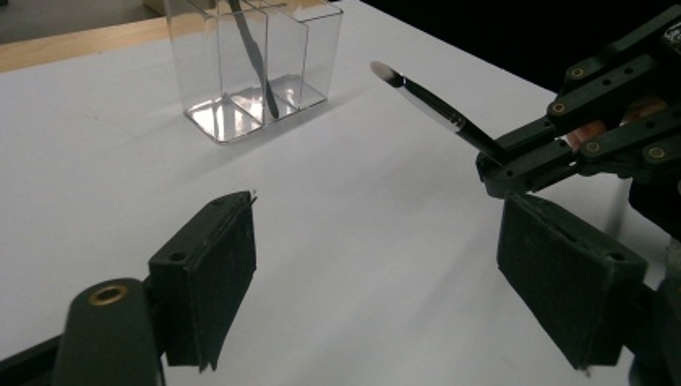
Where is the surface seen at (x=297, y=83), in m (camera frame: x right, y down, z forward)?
(-0.037, -0.095, 0.304)

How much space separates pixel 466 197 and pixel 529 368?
0.436ft

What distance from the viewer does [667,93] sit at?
0.167m

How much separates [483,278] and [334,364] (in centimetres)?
11.7

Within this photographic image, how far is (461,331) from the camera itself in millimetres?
206

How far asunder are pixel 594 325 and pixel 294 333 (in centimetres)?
15.3

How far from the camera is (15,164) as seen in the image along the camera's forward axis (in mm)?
234

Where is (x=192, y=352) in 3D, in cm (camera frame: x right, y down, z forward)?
(-2.9, 3.1, 6.8)

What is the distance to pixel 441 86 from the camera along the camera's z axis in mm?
418

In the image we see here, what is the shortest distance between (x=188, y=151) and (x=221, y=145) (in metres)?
0.025

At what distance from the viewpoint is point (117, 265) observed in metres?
0.199

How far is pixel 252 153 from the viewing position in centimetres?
28.2

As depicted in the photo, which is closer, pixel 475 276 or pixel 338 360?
pixel 338 360

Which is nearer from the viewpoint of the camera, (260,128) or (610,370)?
(610,370)

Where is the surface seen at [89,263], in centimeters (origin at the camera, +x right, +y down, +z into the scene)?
(-14.1, 4.0, 19.7)

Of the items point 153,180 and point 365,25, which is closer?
point 153,180

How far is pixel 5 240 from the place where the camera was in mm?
198

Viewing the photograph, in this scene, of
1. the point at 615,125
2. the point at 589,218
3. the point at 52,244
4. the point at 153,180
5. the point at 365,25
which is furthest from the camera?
the point at 365,25

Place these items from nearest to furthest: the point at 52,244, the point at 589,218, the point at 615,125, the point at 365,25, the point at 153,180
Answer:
the point at 615,125 < the point at 52,244 < the point at 153,180 < the point at 589,218 < the point at 365,25

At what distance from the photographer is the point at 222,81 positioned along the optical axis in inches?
9.64

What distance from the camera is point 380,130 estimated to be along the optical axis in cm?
33.3

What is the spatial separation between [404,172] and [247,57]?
15.1cm

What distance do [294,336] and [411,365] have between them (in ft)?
0.212
